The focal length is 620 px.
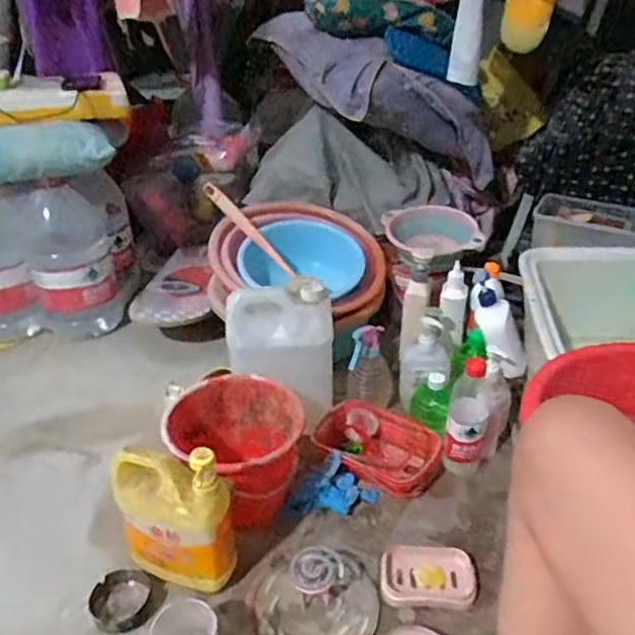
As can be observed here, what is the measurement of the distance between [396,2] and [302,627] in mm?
1238

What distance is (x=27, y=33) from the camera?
58.31 inches

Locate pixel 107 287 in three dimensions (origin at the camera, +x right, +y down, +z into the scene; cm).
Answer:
(-45.0, -6.3, 133.7)

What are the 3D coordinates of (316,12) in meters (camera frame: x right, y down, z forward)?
(-0.001, -0.686, 1.413)

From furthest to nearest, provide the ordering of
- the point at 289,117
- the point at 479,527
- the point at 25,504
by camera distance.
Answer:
1. the point at 289,117
2. the point at 25,504
3. the point at 479,527

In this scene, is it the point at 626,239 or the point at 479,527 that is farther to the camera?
the point at 626,239

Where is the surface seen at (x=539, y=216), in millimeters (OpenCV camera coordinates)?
(483, -218, 1335)

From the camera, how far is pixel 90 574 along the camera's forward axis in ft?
2.799

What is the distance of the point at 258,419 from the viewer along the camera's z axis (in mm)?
1009

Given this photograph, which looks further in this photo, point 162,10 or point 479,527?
point 162,10

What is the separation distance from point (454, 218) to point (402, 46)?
1.301 ft

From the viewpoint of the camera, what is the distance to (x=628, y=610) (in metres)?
0.409

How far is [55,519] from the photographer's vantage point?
98.1cm

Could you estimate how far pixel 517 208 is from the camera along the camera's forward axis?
5.015 feet

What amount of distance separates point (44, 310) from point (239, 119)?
906 mm

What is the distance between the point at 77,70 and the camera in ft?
5.013

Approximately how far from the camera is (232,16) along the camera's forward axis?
1.777 metres

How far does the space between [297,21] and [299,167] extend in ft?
1.181

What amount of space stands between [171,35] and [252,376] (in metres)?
1.157

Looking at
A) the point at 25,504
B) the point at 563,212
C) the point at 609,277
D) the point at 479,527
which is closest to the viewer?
the point at 479,527

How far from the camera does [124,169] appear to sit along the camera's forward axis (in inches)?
64.45

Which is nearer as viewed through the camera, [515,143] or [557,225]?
[557,225]

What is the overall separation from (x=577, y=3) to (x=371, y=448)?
35.67 inches
